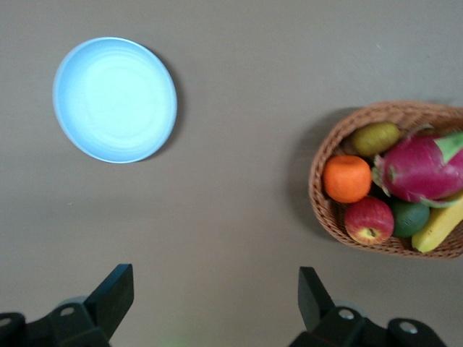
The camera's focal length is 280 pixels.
What's the minimum gripper opening that fits around the blue plate? Measure in m.
roughly 0.201 metres
Distance, the yellow banana near column 439, row 225 to the red apple near column 369, row 220? Measure in m.
0.139 metres or so.
